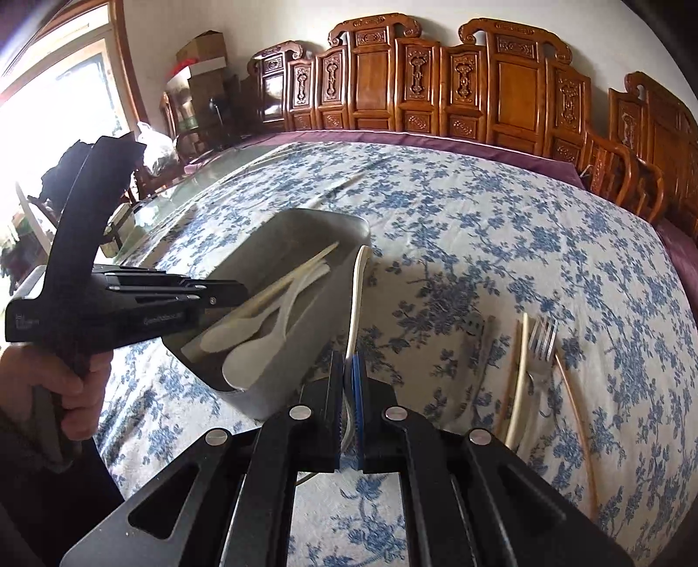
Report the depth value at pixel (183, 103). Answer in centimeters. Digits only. 127.8
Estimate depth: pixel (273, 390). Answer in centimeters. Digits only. 17.5
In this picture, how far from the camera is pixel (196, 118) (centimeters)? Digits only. 134.1
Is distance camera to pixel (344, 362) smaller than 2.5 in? Nope.
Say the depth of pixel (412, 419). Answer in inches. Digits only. 3.0
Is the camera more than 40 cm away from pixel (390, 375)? Nope.
